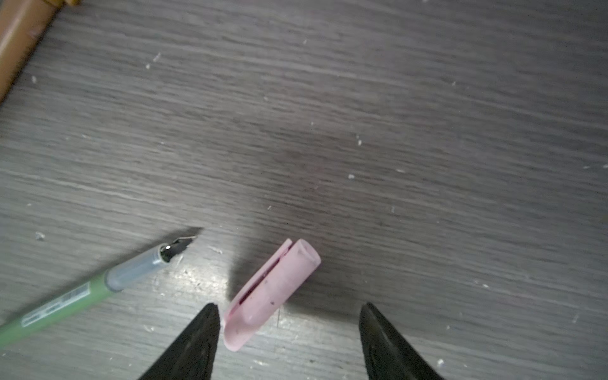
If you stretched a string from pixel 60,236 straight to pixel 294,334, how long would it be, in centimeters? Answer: 12.8 cm
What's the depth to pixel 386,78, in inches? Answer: 3.5 in
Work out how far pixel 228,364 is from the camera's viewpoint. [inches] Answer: 4.4 in
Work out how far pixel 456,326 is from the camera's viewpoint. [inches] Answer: 4.0 in
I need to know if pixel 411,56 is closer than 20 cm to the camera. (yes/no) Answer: Yes
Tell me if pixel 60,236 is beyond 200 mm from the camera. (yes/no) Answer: No
